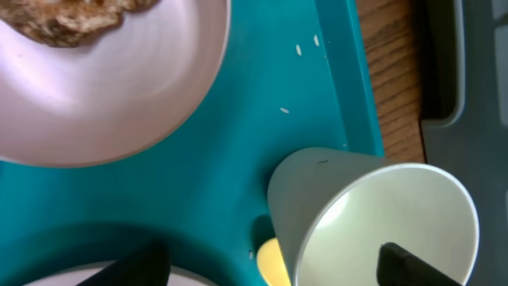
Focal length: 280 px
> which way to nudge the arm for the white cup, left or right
right
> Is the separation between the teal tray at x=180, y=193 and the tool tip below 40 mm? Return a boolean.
false
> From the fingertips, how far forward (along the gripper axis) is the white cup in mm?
67 mm
